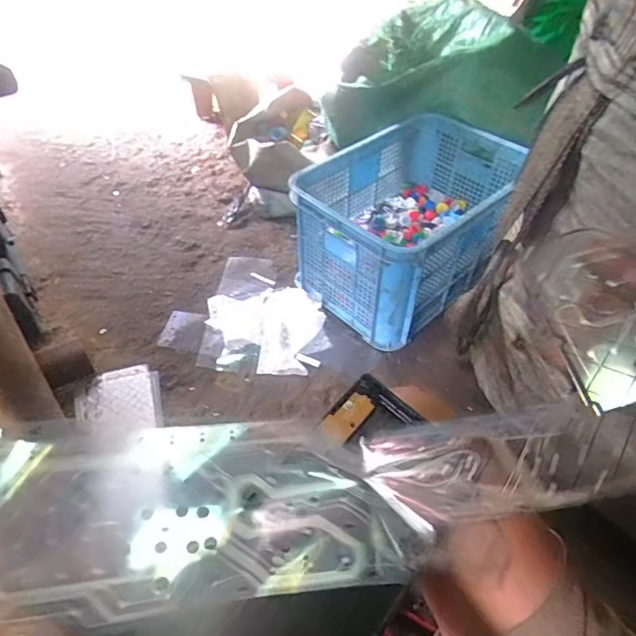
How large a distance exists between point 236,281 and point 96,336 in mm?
357

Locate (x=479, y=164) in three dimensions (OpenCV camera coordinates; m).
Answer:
(0.394, -0.372, 1.152)

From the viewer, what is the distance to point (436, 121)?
1.17 metres

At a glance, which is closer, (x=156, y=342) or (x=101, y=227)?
(x=156, y=342)

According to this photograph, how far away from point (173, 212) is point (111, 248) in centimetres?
23.0

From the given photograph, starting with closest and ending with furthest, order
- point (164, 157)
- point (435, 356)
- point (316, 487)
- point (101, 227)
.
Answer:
point (316, 487) < point (435, 356) < point (101, 227) < point (164, 157)

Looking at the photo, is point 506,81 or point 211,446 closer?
point 211,446

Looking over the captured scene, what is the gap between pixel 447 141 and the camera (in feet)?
3.86

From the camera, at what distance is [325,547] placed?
0.842ft

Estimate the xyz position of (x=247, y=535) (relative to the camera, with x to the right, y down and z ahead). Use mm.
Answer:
(-40, 123, 268)

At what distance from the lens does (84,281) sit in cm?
120.5

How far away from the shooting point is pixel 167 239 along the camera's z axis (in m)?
1.35

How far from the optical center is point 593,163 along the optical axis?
55.7 centimetres

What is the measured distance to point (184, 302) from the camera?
3.860 feet

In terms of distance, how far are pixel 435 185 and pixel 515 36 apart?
14.59 inches

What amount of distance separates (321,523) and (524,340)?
24.35 inches

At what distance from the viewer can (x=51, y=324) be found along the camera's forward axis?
111.4 cm

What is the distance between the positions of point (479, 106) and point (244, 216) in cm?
70.4

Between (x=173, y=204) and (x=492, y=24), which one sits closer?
(x=492, y=24)

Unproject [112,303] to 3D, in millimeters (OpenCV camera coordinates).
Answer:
(-503, -36, 1161)

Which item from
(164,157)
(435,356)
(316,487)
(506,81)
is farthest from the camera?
(164,157)

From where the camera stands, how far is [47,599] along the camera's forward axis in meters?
0.25

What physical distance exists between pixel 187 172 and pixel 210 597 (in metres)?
1.52
